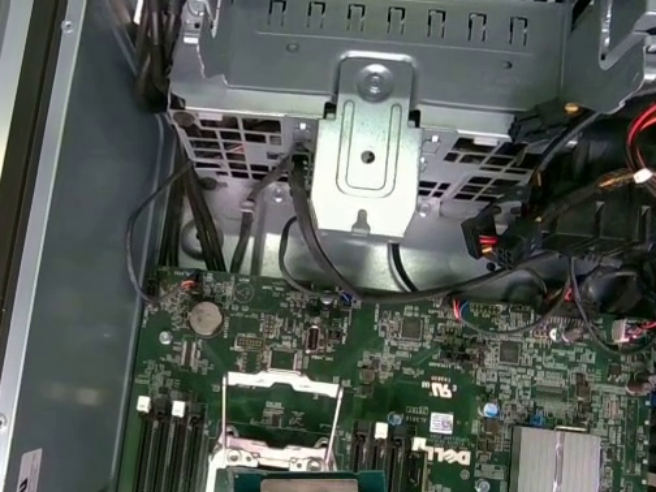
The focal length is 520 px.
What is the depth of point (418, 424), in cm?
30.1
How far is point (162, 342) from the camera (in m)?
0.315
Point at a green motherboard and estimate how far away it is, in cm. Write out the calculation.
Position in the image: (437, 393)
Opposite edges: (125, 433), (646, 439)
Apparent size = √((646 − 125)² + (439 − 433)²) = 521 px
Physical size ≈ 30.3 cm
Distance = focal length × physical size / apparent size = 520 × 30.3 / 521 = 30.2 cm
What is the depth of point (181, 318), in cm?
31.6
